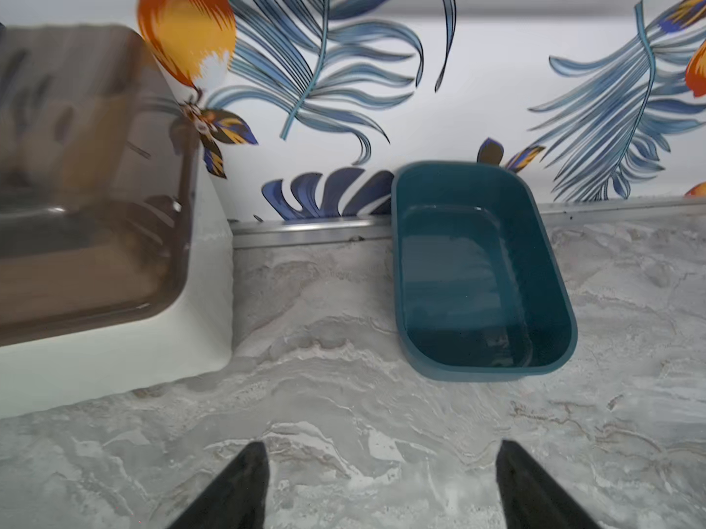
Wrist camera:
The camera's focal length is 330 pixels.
fingers to the dark teal storage box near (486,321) forward along the tool axis (cm) = 24
the dark teal storage box left-right relation to gripper = right
